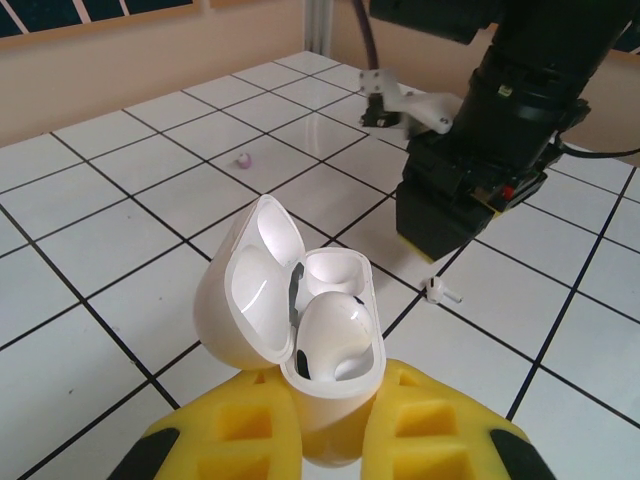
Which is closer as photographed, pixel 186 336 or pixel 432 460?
pixel 432 460

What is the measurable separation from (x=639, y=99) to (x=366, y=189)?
0.419 metres

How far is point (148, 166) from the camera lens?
18.32 inches

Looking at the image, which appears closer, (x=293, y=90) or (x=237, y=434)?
(x=237, y=434)

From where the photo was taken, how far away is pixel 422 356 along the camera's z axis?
0.298 metres

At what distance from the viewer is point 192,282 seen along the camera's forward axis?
0.340m

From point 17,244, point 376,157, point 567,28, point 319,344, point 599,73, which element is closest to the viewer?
point 319,344

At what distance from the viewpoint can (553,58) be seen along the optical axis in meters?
0.192

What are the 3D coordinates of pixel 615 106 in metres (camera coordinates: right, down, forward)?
(0.424, -0.194, 0.558)

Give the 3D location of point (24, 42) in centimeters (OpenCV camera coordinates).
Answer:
(-34.4, -23.4, 45.9)

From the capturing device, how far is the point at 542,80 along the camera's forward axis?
0.201m

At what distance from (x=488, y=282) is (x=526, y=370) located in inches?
3.42

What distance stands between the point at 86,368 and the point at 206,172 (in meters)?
0.254

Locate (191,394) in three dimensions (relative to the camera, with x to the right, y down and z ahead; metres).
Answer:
(-0.086, 0.104, 0.268)

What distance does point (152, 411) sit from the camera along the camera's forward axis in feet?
0.846

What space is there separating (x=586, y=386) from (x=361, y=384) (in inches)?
11.53

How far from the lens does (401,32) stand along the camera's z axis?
2.308ft

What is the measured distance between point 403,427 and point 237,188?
1.303 feet

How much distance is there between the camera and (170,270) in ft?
1.144

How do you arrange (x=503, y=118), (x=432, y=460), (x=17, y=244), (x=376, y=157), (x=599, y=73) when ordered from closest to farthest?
(x=432, y=460) < (x=503, y=118) < (x=17, y=244) < (x=376, y=157) < (x=599, y=73)

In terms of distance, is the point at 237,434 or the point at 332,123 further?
the point at 332,123

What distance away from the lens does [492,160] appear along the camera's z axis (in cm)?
23.4

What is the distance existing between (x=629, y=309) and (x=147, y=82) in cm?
65.8
